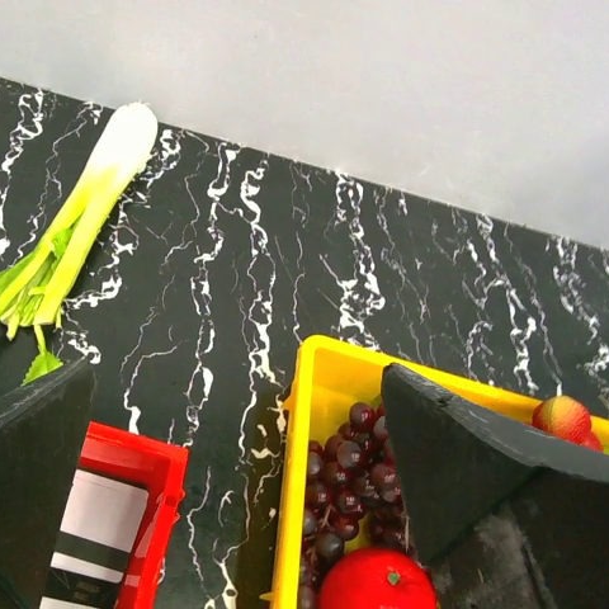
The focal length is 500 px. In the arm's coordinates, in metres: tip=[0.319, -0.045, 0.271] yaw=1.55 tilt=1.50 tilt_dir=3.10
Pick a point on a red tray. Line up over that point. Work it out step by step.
Red tray: pixel (138, 459)
Where the gripper would land: (136, 535)
Error right in the image ≈ -0.008 m
Error up in the image ≈ 0.039 m
Image right, in the arm's axes = (cos(yaw), sin(yaw)) = (cos(1.55), sin(1.55)) = (0.021, 1.000)
Image up, in the arm's axes = (-sin(yaw), cos(yaw)) = (-1.000, 0.021)
Move = error right × image right + error up × image up = -0.008 × (0.021, 1.000) + 0.039 × (-1.000, 0.021) = (-0.039, -0.007) m
New position = tip + move = (0.319, -0.045) + (-0.039, -0.007) = (0.280, -0.052) m
Distance to move = √((-0.039)² + (-0.007)²) = 0.040 m
Lined up to begin with (within 0.02 m)? 0.040 ≥ 0.02, so no
